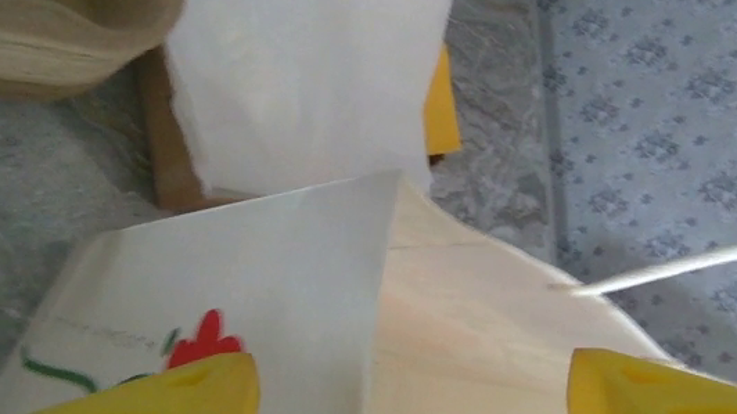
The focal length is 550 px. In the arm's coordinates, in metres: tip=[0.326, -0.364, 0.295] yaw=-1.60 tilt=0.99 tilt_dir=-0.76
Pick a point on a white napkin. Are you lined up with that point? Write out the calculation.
White napkin: pixel (305, 43)
Going straight down, the gripper lands at: (58, 328)
Error right in the image ≈ 0.123 m
Error up in the image ≈ 0.185 m
Image right, in the arm's axes = (cos(yaw), sin(yaw)) = (cos(-1.60), sin(-1.60)) = (-0.029, -1.000)
Image up, in the arm's axes = (-sin(yaw), cos(yaw)) = (1.000, -0.029)
Move = error right × image right + error up × image up = 0.123 × (-0.029, -1.000) + 0.185 × (1.000, -0.029) = (0.181, -0.128) m
Target = tip + move = (0.326, -0.364) + (0.181, -0.128) = (0.507, -0.492) m
Distance to move = √(0.181² + (-0.128)²) = 0.222 m
Lined up (within 0.02 m)? 0.222 ≥ 0.02, so no
